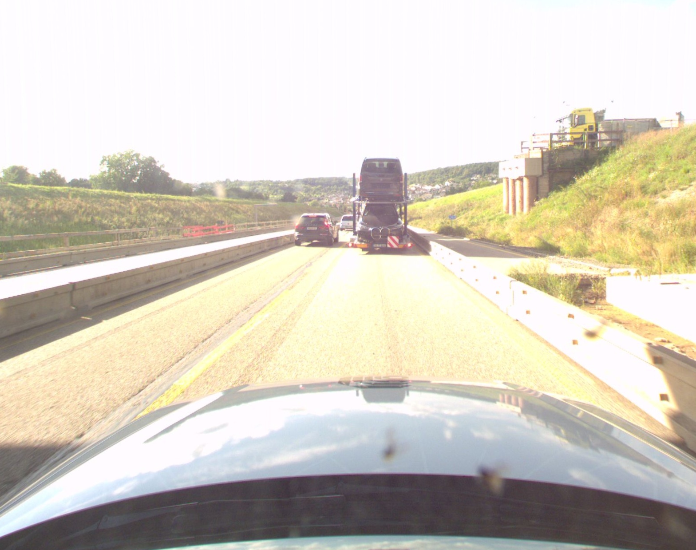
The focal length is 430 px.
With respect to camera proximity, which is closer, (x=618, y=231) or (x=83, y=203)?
(x=618, y=231)

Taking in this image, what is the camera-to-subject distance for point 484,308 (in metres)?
6.82

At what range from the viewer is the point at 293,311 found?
281 inches

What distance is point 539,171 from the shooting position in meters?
28.6

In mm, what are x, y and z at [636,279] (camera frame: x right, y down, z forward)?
(5837, 84, 8508)

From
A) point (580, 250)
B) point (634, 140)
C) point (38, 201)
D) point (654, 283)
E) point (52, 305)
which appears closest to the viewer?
point (52, 305)

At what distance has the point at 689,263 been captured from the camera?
11264mm

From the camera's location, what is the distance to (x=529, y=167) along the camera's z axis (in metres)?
28.6

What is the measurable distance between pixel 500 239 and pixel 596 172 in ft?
28.6

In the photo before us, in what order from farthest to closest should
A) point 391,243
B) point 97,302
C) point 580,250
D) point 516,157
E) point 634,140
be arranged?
point 516,157
point 634,140
point 391,243
point 580,250
point 97,302

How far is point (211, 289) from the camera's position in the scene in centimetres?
916

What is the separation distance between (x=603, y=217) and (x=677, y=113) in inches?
844

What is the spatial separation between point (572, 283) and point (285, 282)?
20.9 ft

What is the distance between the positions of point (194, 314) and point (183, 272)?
4.52m

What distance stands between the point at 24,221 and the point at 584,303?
66481mm

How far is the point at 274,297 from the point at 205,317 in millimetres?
1599

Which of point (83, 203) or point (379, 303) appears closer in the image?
point (379, 303)

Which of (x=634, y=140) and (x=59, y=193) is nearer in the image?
(x=634, y=140)

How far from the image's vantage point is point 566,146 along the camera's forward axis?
30.3 meters

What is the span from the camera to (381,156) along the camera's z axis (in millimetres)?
16680

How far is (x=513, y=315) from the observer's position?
6.33 metres

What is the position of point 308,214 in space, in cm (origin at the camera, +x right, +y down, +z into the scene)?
(-187, -289, 2060)

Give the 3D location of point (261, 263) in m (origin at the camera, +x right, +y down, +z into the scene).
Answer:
(-2.69, -0.39, 13.74)
